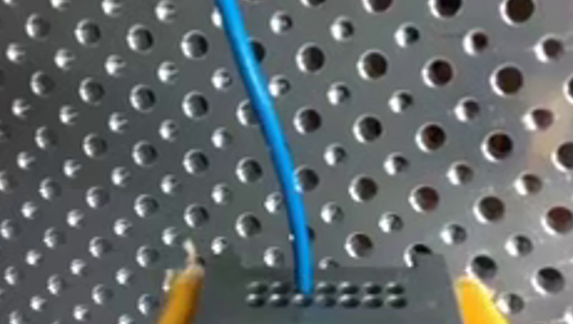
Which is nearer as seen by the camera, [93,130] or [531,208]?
[531,208]

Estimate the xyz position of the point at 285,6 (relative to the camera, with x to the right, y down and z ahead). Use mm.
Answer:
(0, -48, 233)

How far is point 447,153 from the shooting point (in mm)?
228

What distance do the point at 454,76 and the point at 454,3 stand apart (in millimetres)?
21

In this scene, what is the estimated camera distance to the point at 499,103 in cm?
21.8

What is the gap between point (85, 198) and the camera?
0.282 m

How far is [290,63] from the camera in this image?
23.8 centimetres

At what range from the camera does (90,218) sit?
11.16 inches

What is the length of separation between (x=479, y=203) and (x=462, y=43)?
0.163 ft

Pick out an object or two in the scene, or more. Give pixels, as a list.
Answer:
- blue cable [250,71]
- dark grey connector [330,310]

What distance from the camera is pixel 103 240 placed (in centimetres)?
28.7

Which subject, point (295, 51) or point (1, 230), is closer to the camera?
point (295, 51)

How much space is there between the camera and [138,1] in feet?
0.823

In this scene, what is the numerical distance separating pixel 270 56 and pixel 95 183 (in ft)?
0.282

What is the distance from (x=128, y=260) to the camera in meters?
0.283

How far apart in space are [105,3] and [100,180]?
2.50 inches

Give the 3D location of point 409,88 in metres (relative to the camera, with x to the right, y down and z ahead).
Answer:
(0.037, -0.022, 0.227)
